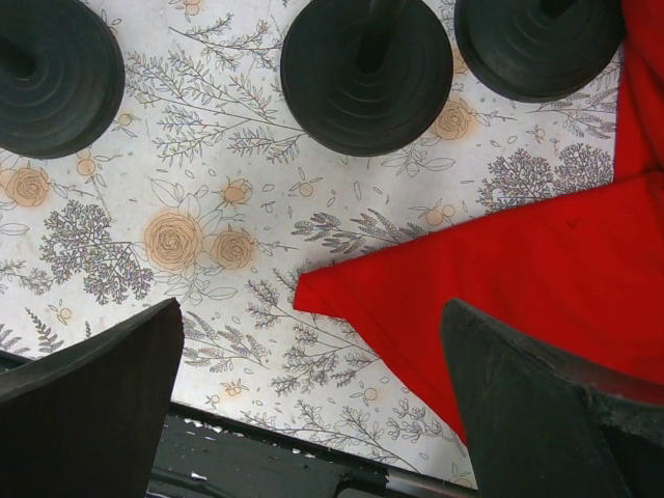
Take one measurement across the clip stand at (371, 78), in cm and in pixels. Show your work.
Physical span ≈ 11.0 cm
Endpoints: (281, 78), (451, 78)
Apparent span = 451 - 281 = 170 px
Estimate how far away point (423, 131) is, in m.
0.295
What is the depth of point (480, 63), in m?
0.293
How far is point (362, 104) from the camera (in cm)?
28.7
